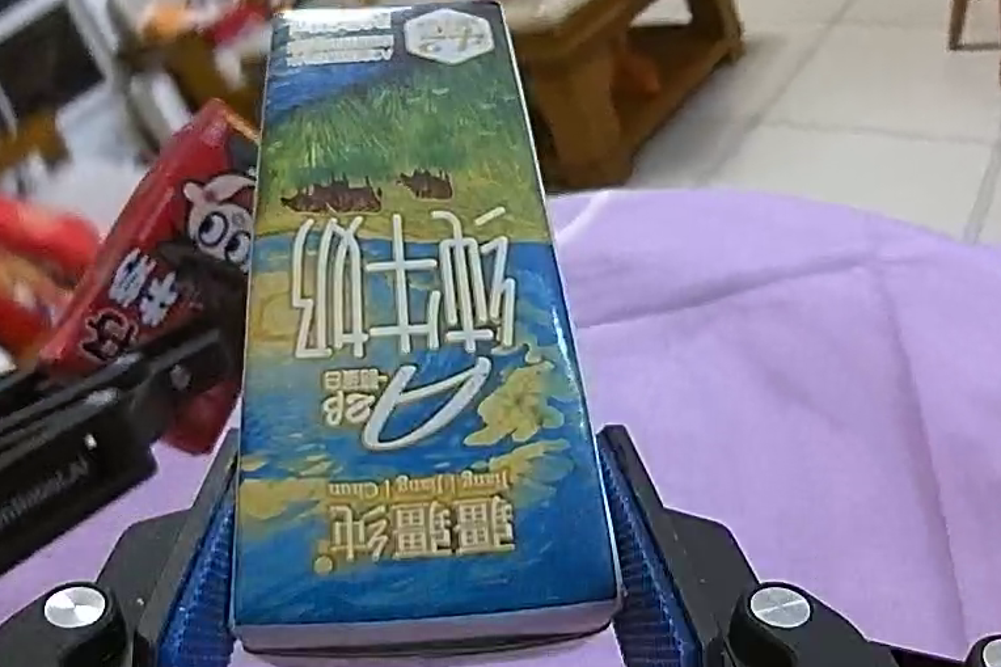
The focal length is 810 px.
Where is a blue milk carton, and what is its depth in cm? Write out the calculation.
Position in the image: (412, 354)
Opposite edges: (247, 342), (568, 320)
Size in pixels = sqrt((568 - 247)**2 + (342 - 320)**2) = 322 px
True size ~ 4.5 cm
Distance from the camera = focal length * true size / size in pixels = 810 * 4.5 / 322 = 11.3 cm
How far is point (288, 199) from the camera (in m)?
0.13
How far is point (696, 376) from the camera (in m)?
0.27
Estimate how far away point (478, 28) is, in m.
0.15
